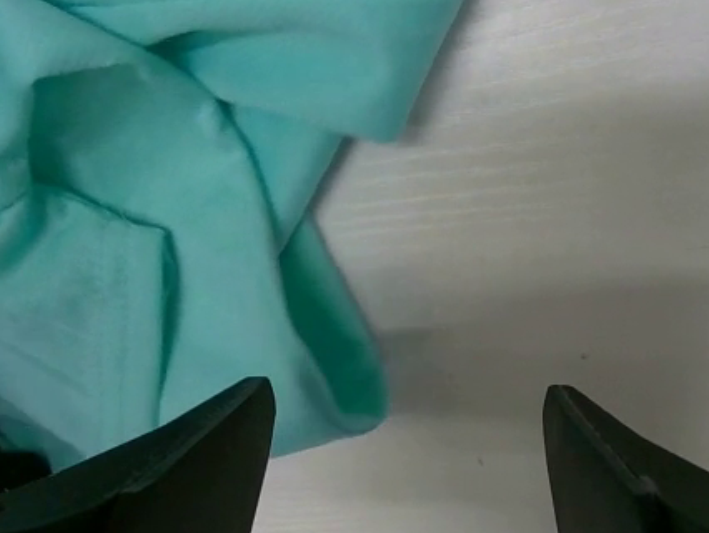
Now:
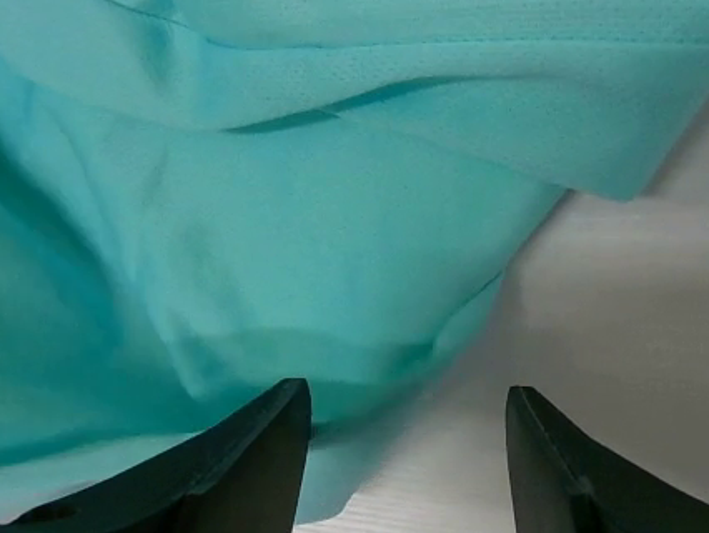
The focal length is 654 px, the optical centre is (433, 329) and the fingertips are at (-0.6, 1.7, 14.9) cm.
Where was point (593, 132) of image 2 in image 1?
[348, 83]
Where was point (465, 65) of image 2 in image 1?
[225, 19]
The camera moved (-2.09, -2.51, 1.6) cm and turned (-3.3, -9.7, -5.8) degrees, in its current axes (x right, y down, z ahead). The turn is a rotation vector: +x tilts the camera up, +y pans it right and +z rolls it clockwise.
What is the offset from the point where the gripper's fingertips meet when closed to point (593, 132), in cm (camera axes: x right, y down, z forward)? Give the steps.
In image 1: (348, 83)
Lens distortion: small
Corrected for the turn = (348, 83) rotated by (3.3, 9.7, 5.8) degrees = (486, 38)
Shift in x = 486 - 593 = -107 px
Pixels from centre = 486 - 433 = 53 px
Depth = (focal length × move right - pixels from centre × move ahead) / shift = (654 × (-2.09) - 53 × 1.6) / (-107) = (-1366.86 - 84.8) / (-107) = -1451.66 / (-107) = 13.6 cm
Right of the camera = (x - centre x) × depth / focal length = (593 - 433) × 13.6 / 654 = 3.3 cm
Down from the camera = (y - centre y) × depth / focal length = (132 - 329) × 13.6 / 654 = -4.1 cm
From the fingertips = (right, down, depth) - fingertips = (3.3, -4.1, 13.6) - (-0.6, 1.7, 14.9) = (3.9, -5.8, -1.3) cm
Would the fingertips close on that exact spot? no
